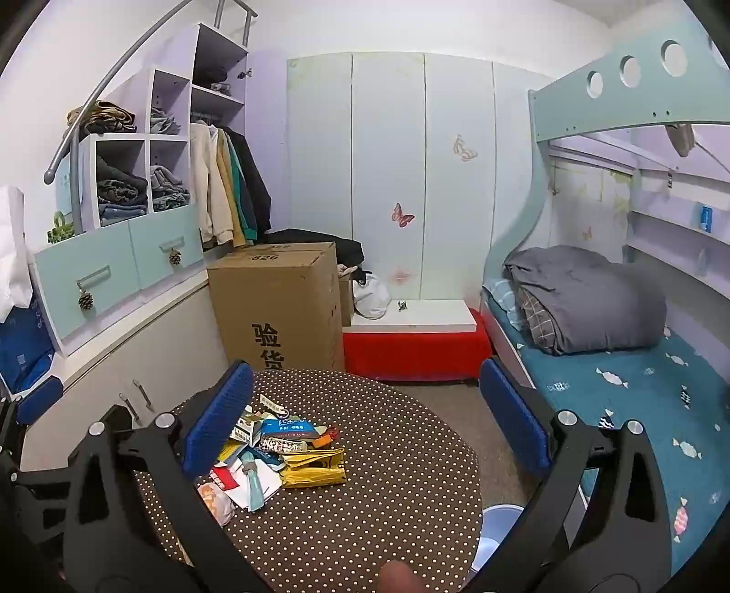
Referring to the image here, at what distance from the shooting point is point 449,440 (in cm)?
38.3

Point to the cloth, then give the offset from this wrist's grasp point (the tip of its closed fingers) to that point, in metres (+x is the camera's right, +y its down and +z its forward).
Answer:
(388, 501), offset (0.028, 0.257, 0.160)

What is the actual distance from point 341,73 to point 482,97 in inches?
31.45

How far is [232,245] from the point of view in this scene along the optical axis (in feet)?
4.004

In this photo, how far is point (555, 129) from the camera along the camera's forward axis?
1.001 m

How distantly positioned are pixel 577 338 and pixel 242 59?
223.0cm

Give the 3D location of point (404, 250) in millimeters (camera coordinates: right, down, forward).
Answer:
(219, -175, 1578)

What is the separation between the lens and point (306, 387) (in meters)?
0.524

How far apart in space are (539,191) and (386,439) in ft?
5.114

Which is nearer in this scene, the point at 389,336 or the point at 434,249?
the point at 389,336

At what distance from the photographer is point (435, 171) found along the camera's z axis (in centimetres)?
141.1

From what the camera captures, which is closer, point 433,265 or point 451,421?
point 451,421

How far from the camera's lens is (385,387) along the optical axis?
525 millimetres

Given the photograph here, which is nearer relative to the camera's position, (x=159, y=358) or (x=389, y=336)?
(x=159, y=358)

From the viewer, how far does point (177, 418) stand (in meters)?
0.065

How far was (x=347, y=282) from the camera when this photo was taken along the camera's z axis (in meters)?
1.363

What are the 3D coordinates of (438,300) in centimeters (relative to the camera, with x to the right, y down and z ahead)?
(43.0, 11.2, 163.5)

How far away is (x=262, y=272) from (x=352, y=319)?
0.645m

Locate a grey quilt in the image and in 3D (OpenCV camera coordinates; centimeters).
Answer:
(588, 300), at (94.5, 8.2, 91.8)
